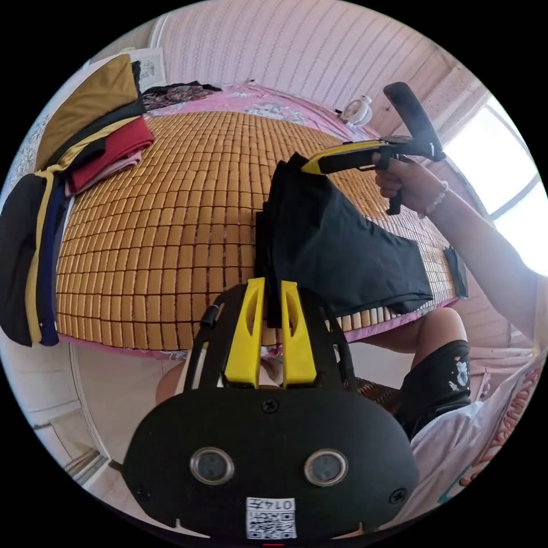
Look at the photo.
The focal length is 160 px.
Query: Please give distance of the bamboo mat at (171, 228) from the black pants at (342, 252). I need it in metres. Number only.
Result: 0.365
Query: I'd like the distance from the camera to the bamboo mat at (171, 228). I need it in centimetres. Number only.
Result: 27.1
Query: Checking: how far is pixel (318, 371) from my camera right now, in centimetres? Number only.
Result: 6.2
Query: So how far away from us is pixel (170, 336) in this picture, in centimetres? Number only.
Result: 22.1
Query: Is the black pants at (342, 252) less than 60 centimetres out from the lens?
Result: Yep.
